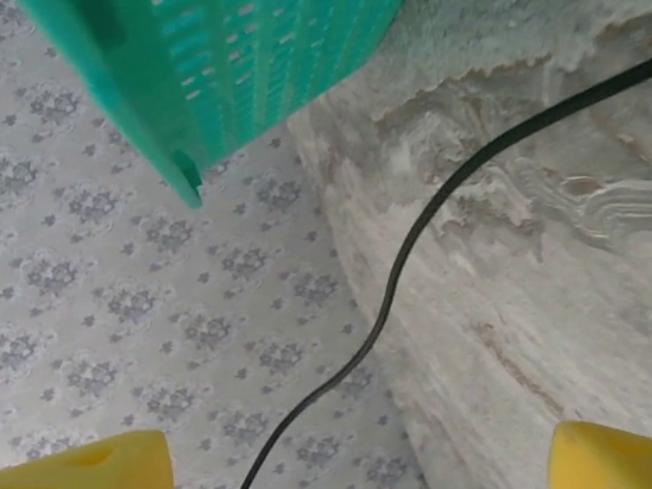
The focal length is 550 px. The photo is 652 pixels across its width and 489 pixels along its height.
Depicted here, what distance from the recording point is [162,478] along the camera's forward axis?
9.3cm

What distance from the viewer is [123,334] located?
603 mm

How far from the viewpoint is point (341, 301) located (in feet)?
2.09

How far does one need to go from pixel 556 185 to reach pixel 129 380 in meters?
0.55

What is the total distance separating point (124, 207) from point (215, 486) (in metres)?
0.32

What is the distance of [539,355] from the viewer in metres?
0.21

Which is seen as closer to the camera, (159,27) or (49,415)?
(159,27)

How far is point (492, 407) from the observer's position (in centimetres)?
28.8

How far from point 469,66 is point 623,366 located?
0.11 metres

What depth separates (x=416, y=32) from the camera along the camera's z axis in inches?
8.19

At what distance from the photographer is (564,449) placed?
85 mm

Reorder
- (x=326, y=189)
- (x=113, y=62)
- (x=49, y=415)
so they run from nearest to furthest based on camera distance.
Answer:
(x=113, y=62) → (x=326, y=189) → (x=49, y=415)

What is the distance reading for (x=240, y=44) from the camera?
0.13 m

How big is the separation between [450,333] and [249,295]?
13.83 inches

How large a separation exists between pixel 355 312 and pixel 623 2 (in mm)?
544

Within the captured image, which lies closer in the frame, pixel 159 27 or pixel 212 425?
pixel 159 27

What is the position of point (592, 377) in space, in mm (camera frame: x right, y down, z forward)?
(90, 45, 178)

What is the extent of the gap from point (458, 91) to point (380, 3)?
0.135 feet

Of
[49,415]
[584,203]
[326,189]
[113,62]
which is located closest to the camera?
[113,62]

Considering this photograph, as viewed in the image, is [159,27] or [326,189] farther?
[326,189]

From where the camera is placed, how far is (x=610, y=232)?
143 millimetres

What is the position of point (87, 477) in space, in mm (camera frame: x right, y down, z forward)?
(-32, 32, 75)

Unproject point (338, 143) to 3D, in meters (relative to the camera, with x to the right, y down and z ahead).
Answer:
(0.009, -0.073, 0.394)
